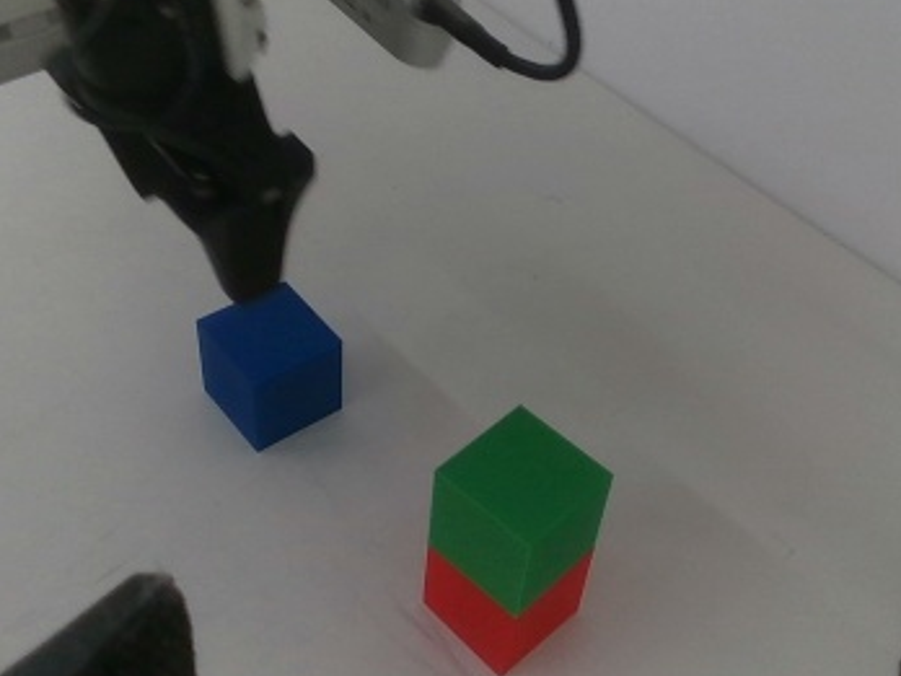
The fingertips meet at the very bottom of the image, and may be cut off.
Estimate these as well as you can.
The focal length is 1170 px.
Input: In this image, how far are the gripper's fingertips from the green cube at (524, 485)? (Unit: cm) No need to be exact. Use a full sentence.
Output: The gap from the gripper tips to the green cube at (524, 485) is around 32 centimeters.
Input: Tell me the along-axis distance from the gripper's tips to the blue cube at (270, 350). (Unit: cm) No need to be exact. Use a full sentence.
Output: The axial distance from the jaws to the blue cube at (270, 350) is 41 centimeters.
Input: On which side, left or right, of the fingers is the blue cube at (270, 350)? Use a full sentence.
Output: To center on the blue cube at (270, 350), the arm must translate left.
